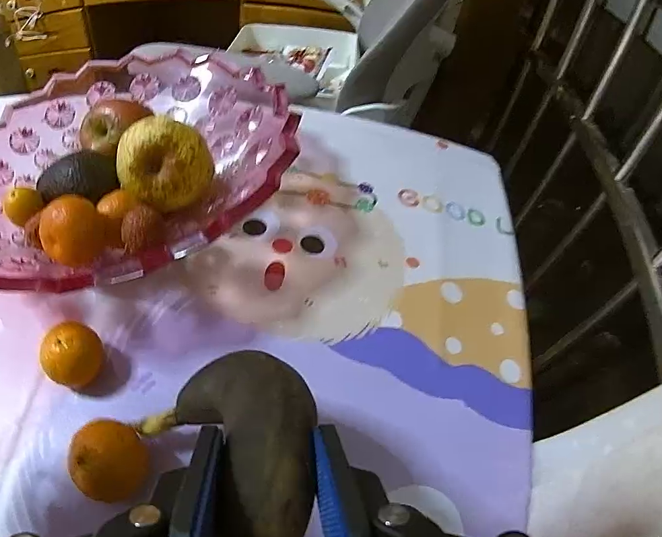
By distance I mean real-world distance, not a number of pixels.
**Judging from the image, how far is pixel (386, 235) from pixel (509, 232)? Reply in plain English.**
The distance is about 12.5 centimetres.

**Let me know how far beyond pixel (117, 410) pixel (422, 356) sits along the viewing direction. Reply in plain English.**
About 5.6 centimetres further away.

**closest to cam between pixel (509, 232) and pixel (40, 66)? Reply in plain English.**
Looks like pixel (509, 232).

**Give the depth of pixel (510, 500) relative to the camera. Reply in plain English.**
Roughly 21.6 centimetres.

